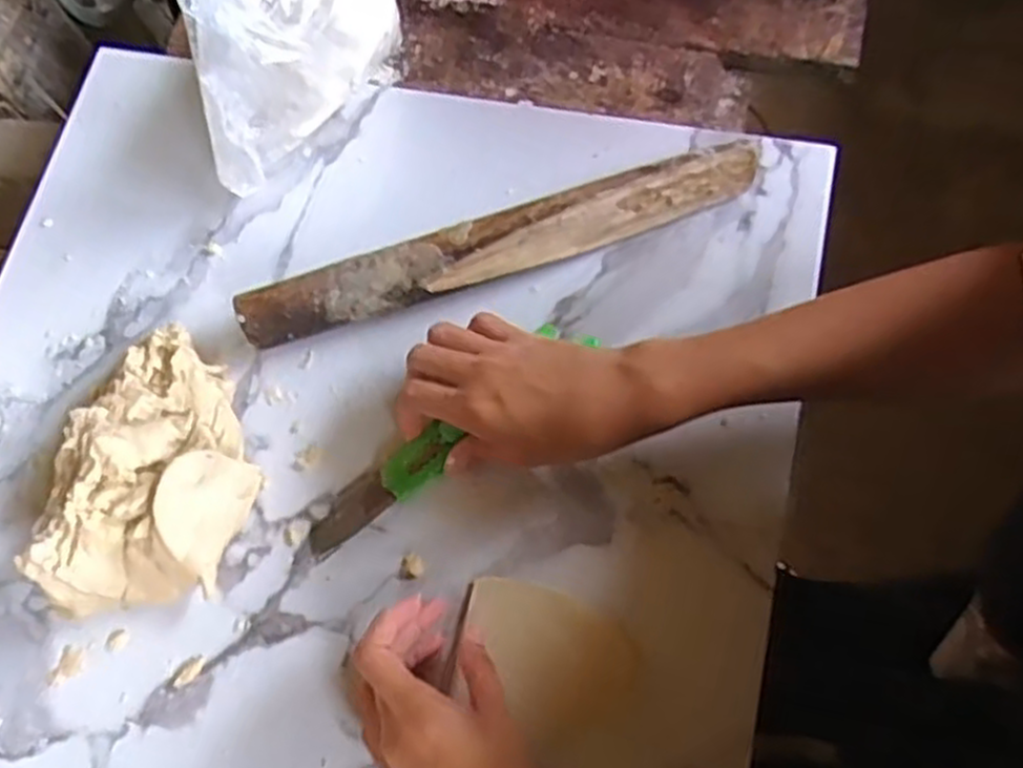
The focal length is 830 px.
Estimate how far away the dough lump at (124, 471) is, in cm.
44.3
